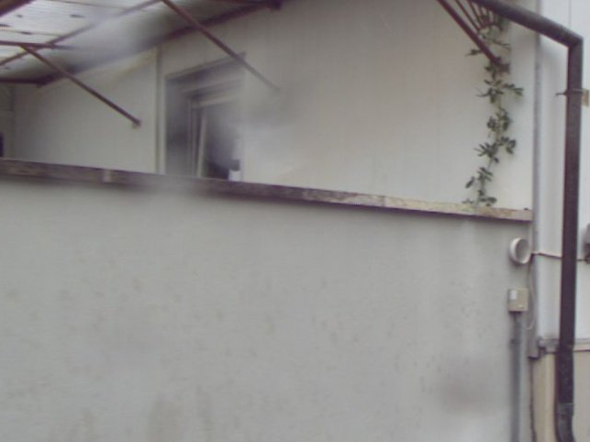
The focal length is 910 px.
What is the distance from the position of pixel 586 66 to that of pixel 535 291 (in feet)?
4.12

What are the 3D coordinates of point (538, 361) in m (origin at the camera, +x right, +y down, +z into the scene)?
(1.24, 0.68, 4.51)

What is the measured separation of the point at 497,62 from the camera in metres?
4.75

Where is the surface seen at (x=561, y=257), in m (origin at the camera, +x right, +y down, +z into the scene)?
(1.39, 0.18, 4.65)

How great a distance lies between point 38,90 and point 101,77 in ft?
3.62

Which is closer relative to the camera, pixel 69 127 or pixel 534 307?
pixel 534 307

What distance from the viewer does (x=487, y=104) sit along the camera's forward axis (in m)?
4.87

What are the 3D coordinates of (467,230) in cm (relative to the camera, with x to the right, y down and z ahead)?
(83, 4, 430)

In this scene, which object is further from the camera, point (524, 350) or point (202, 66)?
point (202, 66)

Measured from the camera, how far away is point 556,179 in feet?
15.3

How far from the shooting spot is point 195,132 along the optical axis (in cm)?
735

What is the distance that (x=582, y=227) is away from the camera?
15.7 feet

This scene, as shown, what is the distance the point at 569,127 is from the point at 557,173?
0.24 meters

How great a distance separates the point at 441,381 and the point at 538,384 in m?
0.66

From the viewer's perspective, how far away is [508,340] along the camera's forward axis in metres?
4.42

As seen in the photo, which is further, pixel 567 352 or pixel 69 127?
pixel 69 127

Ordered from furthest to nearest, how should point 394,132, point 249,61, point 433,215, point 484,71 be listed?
point 249,61
point 394,132
point 484,71
point 433,215

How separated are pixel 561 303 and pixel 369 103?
5.54 ft

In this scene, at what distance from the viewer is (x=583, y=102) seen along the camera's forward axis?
15.9ft

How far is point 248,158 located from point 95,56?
2.22 m

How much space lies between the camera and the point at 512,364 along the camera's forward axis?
4.42m

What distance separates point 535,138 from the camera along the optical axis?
4.60m

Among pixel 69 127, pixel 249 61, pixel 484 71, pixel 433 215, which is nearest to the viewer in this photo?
pixel 433 215
